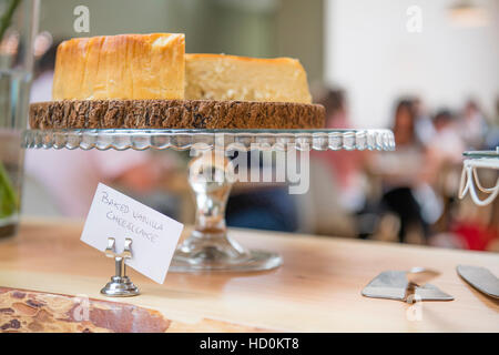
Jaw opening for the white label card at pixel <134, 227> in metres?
The white label card at pixel <134, 227> measures 0.077 m across.
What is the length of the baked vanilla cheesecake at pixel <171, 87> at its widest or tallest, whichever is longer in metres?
The object referred to as the baked vanilla cheesecake at pixel <171, 87> is roughly 0.230 m long.
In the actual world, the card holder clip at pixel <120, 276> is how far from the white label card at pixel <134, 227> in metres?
The card holder clip at pixel <120, 276> and the white label card at pixel <134, 227> sit about 0.046 m from each other.
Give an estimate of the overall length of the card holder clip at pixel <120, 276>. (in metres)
The estimated length of the card holder clip at pixel <120, 276> is 0.049 m.
